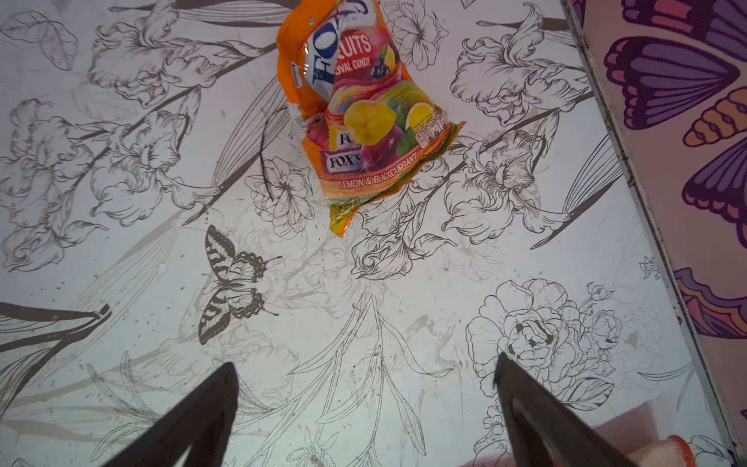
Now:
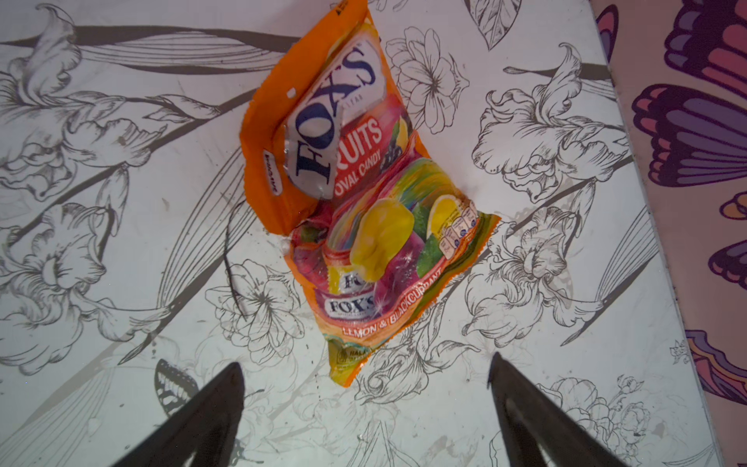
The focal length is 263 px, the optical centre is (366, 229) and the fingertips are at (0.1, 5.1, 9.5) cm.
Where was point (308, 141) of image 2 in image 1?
[321, 53]
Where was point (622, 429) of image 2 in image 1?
[594, 333]
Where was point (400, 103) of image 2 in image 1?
[388, 35]
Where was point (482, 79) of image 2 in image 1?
[459, 30]
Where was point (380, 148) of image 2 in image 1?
[370, 56]
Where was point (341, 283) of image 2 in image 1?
[338, 140]
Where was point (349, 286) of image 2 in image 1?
[343, 142]
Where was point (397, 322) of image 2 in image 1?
[380, 184]
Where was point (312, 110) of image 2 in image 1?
[323, 28]
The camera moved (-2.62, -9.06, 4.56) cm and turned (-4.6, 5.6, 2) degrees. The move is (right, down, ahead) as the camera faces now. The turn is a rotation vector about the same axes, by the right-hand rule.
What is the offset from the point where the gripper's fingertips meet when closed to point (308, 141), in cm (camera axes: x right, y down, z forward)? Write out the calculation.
In image 1: (321, 53)
Lens distortion: small, but non-square pixels can throw off triangulation
Depth ≈ 12.5 cm
Right of the camera ≈ -2.8 cm
Down from the camera ≈ -3.9 cm
Offset = (right, down, depth) - fingertips = (-2.8, -3.9, 12.5) - (0.1, 5.1, 9.5) = (-2.9, -9.0, 3.0) cm
Is that point where the fingertips would close? no
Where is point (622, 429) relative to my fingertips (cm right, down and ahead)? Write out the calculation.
In image 1: (594, 333)
Lens distortion: small
With the camera's turn undone = (594, 333) rotated by (4.6, -5.6, -2) degrees = (550, 296)
Shift in y = 296 - 429 = -133 px
Pixels from centre = 296 - 229 = 67 px
Depth = (focal length × move down - pixels from centre × move ahead) / shift = (263 × (-9.06) - 67 × 4.56) / (-133) = (-2382.78 - 305.52) / (-133) = -2688.3 / (-133) = 20.2 cm
Right of the camera ≈ 19.7 cm
Down from the camera ≈ 14.4 cm
Offset = (right, down, depth) - fingertips = (19.7, 14.4, 20.2) - (0.1, 5.1, 9.5) = (19.6, 9.3, 10.7) cm
Is that point where the fingertips would close? no
